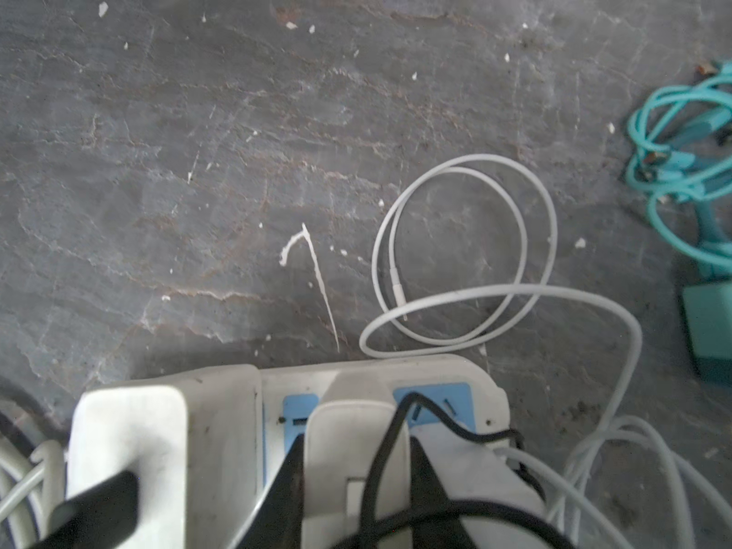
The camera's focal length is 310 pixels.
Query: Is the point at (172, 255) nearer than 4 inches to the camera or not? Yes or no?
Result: no
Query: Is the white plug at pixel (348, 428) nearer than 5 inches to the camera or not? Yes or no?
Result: yes
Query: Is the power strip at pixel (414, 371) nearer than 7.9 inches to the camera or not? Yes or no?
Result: yes
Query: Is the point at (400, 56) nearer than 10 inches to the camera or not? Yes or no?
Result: yes
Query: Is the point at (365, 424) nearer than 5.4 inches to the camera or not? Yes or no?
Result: yes
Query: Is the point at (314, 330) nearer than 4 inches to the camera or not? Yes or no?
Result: no
